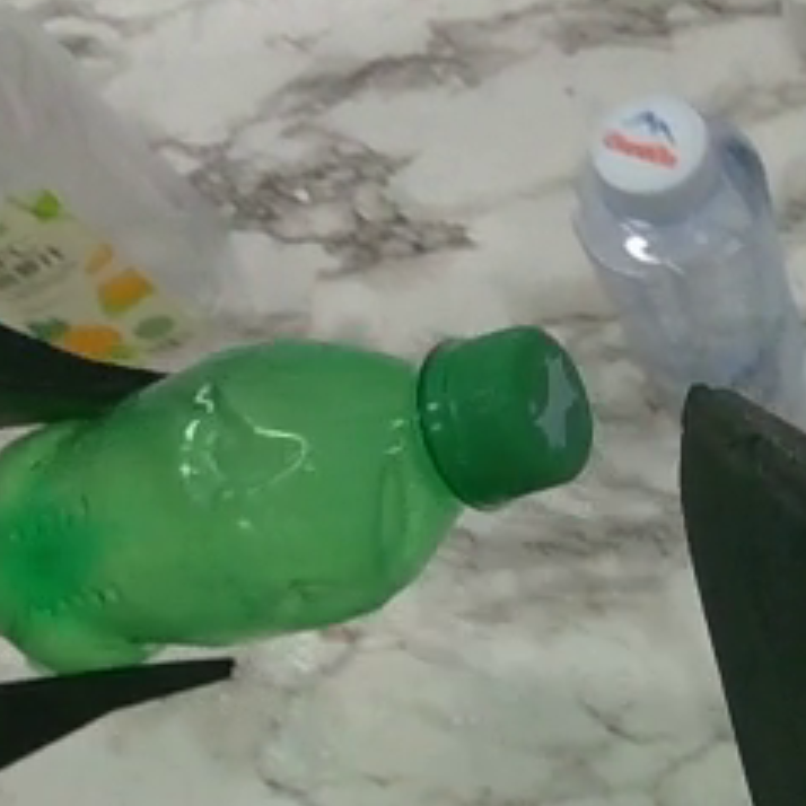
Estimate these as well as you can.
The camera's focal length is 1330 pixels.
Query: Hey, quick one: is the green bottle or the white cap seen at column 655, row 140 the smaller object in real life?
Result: the white cap
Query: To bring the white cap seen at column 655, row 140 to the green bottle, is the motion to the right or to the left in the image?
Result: left
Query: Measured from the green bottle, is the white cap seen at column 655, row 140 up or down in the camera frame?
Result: up
